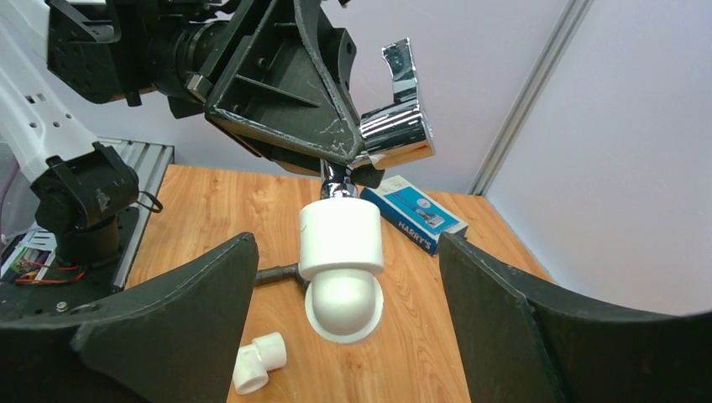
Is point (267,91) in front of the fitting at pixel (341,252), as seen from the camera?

No.

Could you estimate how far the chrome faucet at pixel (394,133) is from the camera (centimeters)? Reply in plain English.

The z-distance from the camera to the chrome faucet at pixel (394,133) is 16.0cm.

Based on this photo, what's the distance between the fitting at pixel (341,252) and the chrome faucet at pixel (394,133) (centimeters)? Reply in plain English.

Between the fitting at pixel (341,252) and the chrome faucet at pixel (394,133), the distance is 5.8cm.

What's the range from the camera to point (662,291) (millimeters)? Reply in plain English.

Point (662,291) is at a depth of 533mm.

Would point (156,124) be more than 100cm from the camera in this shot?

No.

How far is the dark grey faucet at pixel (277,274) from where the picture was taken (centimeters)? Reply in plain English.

Measured from the camera, the dark grey faucet at pixel (277,274) is 50.0cm away.

